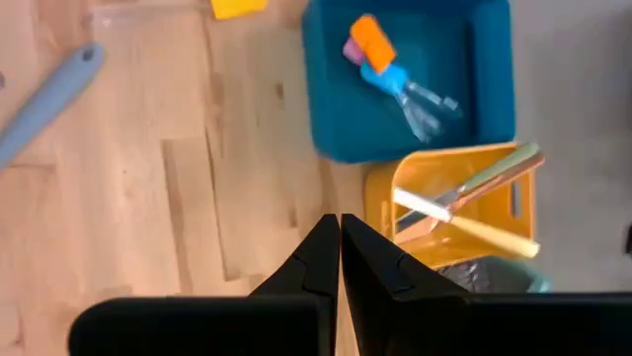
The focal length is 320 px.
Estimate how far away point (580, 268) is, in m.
1.961
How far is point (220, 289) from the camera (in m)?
0.342
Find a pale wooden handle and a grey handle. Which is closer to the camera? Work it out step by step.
Pale wooden handle: pixel (504, 238), depth ≈ 37.7 cm
Grey handle: pixel (66, 82), depth ≈ 27.7 cm
Depths: 27.7 < 37.7
Closer to the camera: grey handle
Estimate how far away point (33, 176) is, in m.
0.280
